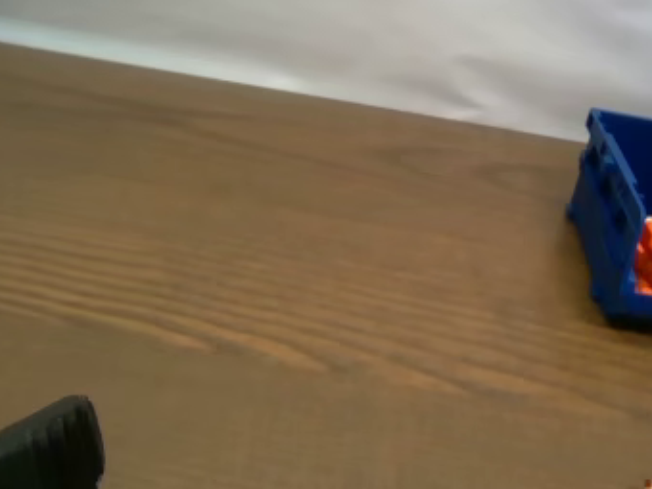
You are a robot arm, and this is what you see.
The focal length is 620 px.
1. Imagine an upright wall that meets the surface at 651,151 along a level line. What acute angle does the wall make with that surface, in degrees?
0
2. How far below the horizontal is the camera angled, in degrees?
36
